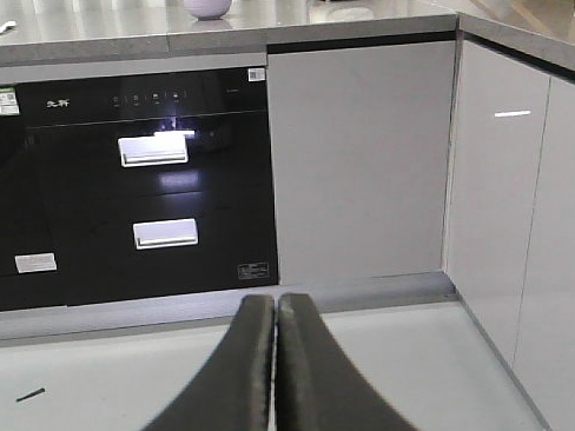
(1) As seen in the photo, which lies farther from the camera: the spot at pixel (258, 386) or the spot at pixel (477, 241)? Tell me briefly.
Solution: The spot at pixel (477, 241) lies farther out.
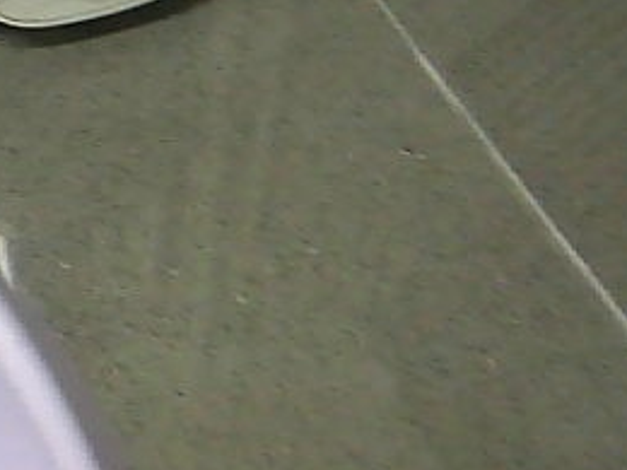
(2) As seen in the photo, which lies farther from the camera: the spot at pixel (237, 162) or the spot at pixel (18, 341)? Tell me briefly.
Solution: The spot at pixel (237, 162) lies farther out.
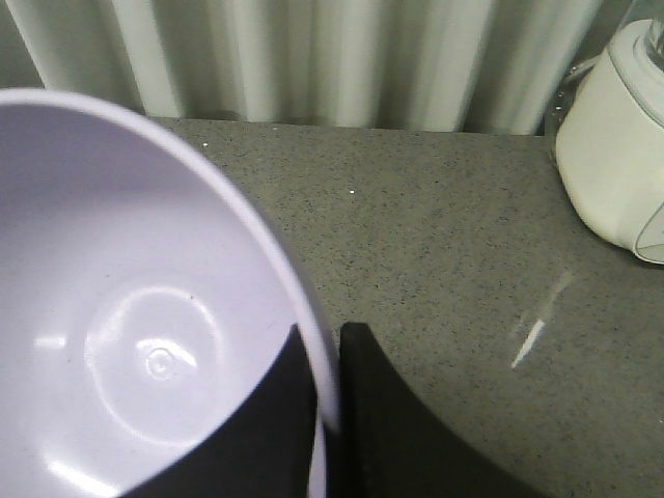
(3) As seen in the photo, which lies farther from the camera: the spot at pixel (275, 120) or the spot at pixel (37, 389)? Tell me briefly.
Solution: The spot at pixel (275, 120) lies farther out.
